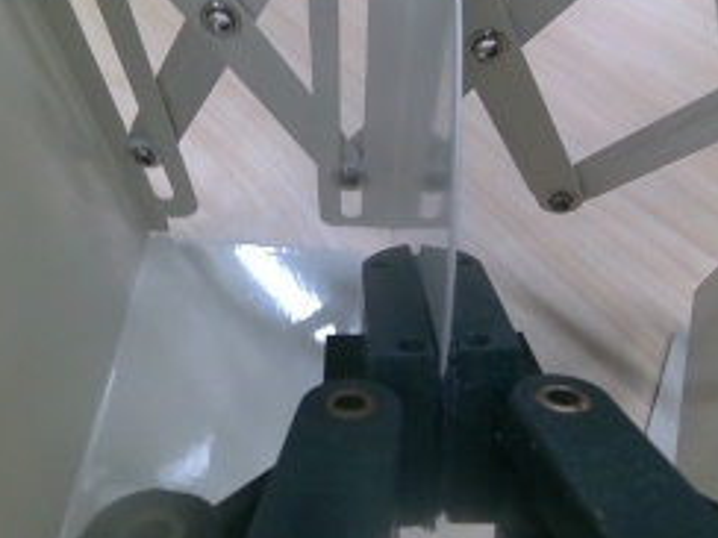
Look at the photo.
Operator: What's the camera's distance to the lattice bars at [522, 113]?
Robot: 163 millimeters
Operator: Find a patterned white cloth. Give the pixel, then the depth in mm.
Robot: Patterned white cloth not found
